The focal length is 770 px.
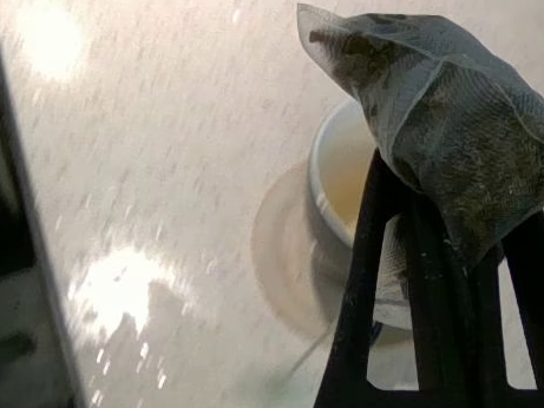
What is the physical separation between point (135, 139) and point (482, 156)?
356 millimetres

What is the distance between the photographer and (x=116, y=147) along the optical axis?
0.447 m

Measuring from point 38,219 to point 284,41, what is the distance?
0.586ft

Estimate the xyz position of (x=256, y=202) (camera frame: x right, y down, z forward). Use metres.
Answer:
(-0.007, -0.001, 0.441)

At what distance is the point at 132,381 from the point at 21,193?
0.114 metres

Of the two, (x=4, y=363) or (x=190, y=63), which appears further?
(x=190, y=63)

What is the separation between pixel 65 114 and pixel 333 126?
6.94 inches

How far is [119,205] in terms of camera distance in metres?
0.433

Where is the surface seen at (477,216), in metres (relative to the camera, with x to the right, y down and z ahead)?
(0.031, 0.002, 0.111)

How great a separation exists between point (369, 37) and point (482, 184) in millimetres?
37

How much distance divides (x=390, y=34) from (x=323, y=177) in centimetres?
21.6

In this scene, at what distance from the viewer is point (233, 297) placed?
417 mm

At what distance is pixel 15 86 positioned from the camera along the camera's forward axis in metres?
0.457

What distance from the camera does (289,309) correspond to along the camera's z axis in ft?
1.364

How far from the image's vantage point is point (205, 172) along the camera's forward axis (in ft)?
1.458

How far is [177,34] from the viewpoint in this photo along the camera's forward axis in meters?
0.478

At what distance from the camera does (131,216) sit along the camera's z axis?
16.99 inches

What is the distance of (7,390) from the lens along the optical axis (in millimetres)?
388

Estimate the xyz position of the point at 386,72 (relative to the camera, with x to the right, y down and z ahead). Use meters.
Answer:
(0.020, -0.022, 0.129)

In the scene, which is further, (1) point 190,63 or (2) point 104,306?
(1) point 190,63
